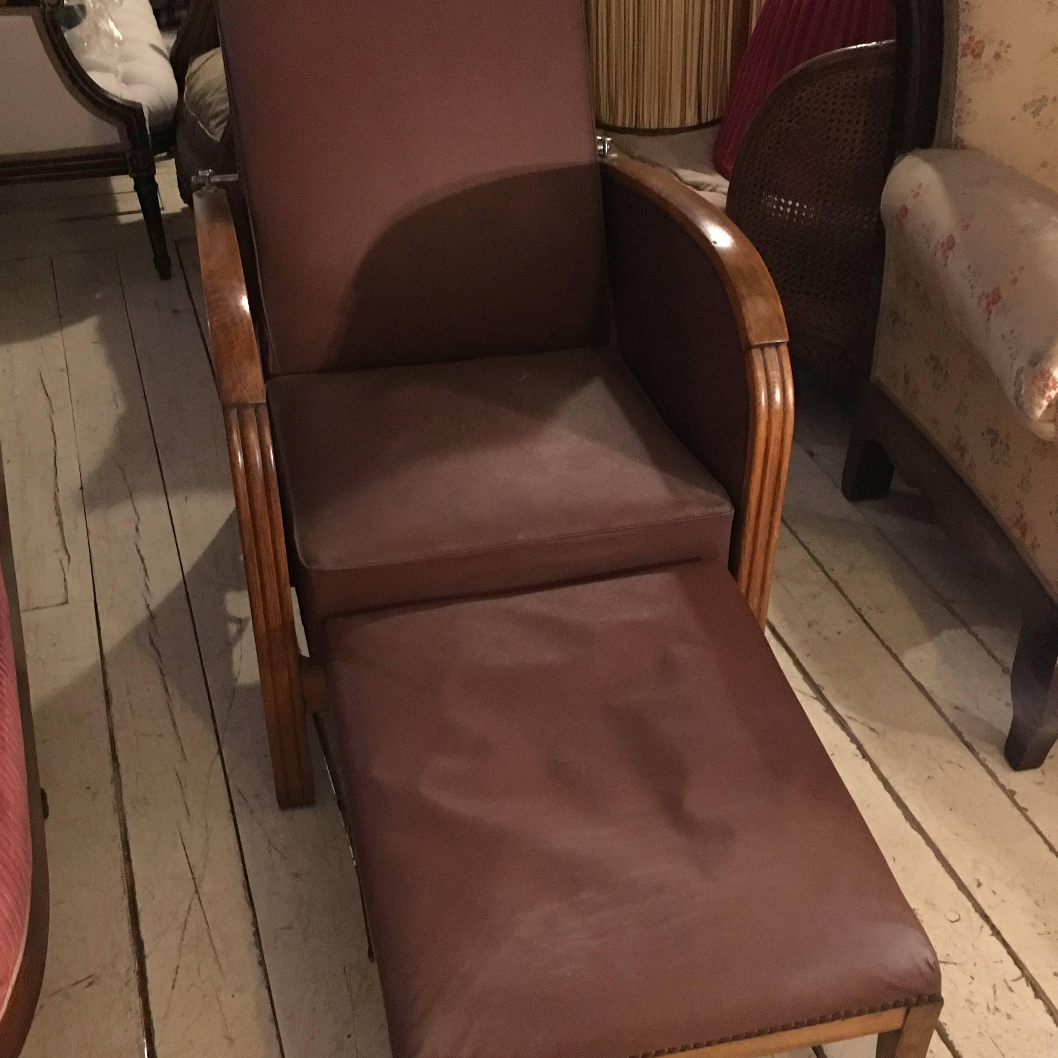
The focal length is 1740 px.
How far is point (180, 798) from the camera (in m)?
2.313
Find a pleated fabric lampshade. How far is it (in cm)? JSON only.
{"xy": [664, 12], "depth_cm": 239.8}
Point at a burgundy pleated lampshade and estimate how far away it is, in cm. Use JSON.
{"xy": [807, 25], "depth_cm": 247.0}
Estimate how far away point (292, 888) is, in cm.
220.4
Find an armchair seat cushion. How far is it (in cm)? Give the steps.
Location: (483, 481)
Endpoints: (281, 481), (712, 477)
Size in the image = √((712 - 281)² + (481 - 477)²) = 431 px
Actual size ≈ 52.5 cm
Distance = focal length · actual size / size in the image = 1740 · 52.5 / 431 = 211.9 cm
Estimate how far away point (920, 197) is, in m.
2.316
